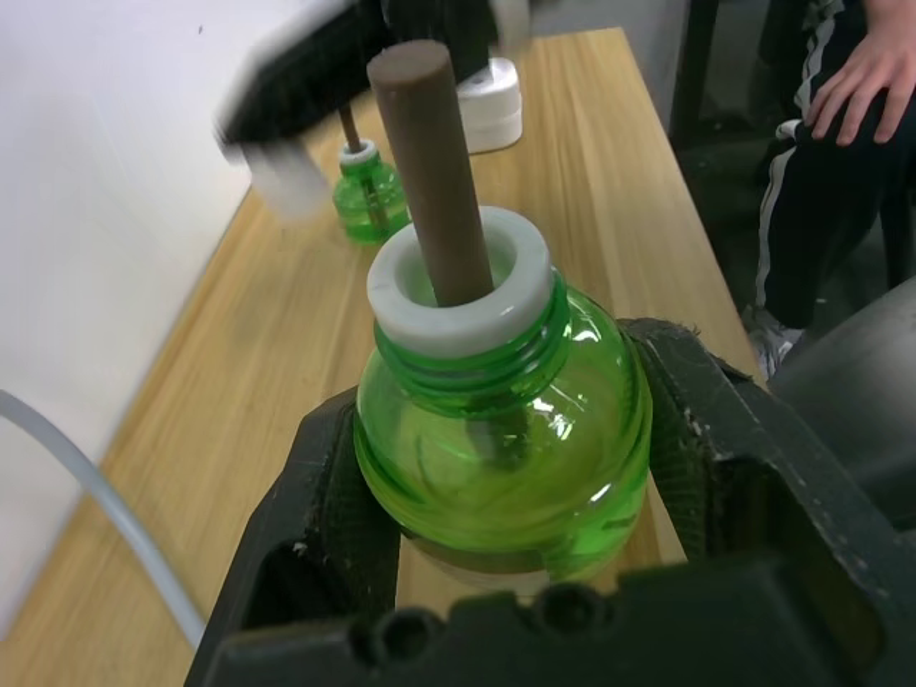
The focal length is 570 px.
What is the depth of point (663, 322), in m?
0.089
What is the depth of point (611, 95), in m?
0.410
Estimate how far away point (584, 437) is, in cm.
7.5
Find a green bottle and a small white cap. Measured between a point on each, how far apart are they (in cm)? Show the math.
Green bottle: pixel (504, 404), depth ≈ 7.3 cm
Small white cap: pixel (475, 328), depth ≈ 6.6 cm
Gap across the image ≈ 1.0 cm
Depth gap = 7.3 - 6.6 = 0.7 cm
Distance = √(gap across the image² + depth gap²) = √(1.0² + 0.7²) = 1.2 cm
